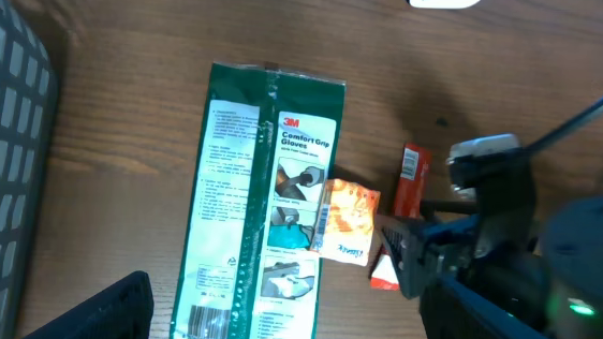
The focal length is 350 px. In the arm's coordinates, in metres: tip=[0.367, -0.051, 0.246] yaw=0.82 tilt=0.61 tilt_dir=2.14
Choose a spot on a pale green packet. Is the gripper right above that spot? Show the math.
Pale green packet: at (245, 311)
Spot straight below the gripper: (239, 238)
Gap right in the picture ≈ 0.007 m
Gap up in the picture ≈ -0.067 m
Picture right, in the arm's axes = (cos(yaw), sin(yaw)) = (cos(0.82), sin(0.82)) = (0.682, 0.731)
Picture up, in the arm's axes = (-sin(yaw), cos(yaw)) = (-0.731, 0.682)
Move = gap right × picture right + gap up × picture up = 0.007 × (0.682, 0.731) + (-0.067) × (-0.731, 0.682) = (0.054, -0.041) m
New position = tip + move = (0.367, -0.051) + (0.054, -0.041) = (0.421, -0.092) m
Distance to move = √(0.054² + (-0.041)²) = 0.068 m
Lined up (within 0.02 m)? 0.068 ≥ 0.02, so no
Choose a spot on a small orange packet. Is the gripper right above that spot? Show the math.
Small orange packet: at (344, 222)
Spot straight below the gripper: (239, 238)
Gap right in the picture ≈ 0.097 m
Gap up in the picture ≈ 0.016 m
Picture right, in the arm's axes = (cos(yaw), sin(yaw)) = (cos(0.82), sin(0.82)) = (0.682, 0.731)
Picture up, in the arm's axes = (-sin(yaw), cos(yaw)) = (-0.731, 0.682)
Move = gap right × picture right + gap up × picture up = 0.097 × (0.682, 0.731) + 0.016 × (-0.731, 0.682) = (0.054, 0.082) m
New position = tip + move = (0.367, -0.051) + (0.054, 0.082) = (0.421, 0.031) m
Distance to move = √(0.054² + 0.082²) = 0.098 m
Lined up (within 0.02 m)? 0.098 ≥ 0.02, so no
